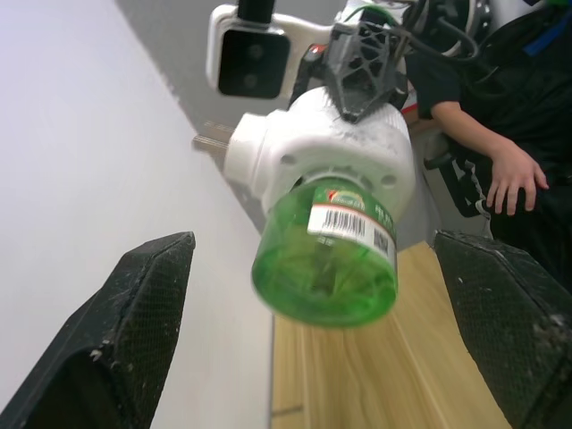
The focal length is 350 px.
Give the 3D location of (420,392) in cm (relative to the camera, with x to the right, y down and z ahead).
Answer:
(14.4, 19.0, 36.9)

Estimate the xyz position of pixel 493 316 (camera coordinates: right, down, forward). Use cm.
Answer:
(4.5, 2.2, 7.4)

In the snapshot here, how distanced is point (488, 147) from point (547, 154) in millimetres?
184

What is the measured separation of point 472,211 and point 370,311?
101.1 centimetres

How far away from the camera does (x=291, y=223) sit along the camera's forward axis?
10.7 cm

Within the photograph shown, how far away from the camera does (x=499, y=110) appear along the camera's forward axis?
883 millimetres

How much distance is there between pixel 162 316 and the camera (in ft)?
0.25

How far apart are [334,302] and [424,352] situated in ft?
1.17

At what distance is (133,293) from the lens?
2.63 inches

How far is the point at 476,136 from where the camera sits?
2.750 feet

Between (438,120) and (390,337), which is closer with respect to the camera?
(390,337)

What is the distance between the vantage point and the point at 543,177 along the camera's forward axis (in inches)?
31.03

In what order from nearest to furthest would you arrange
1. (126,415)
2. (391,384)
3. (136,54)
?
(126,415) → (391,384) → (136,54)

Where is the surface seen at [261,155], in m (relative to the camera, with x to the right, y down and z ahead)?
(-0.009, -0.021, 0.128)

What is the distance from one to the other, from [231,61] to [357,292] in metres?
0.16

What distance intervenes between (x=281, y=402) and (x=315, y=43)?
0.43 m

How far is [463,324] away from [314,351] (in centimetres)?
45.8

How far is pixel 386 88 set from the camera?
13.6 centimetres

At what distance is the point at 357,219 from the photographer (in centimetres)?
10.4

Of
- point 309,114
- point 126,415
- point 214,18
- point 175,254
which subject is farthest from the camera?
point 214,18

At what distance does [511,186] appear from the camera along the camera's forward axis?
79.1cm

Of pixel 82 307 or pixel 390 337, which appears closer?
pixel 82 307
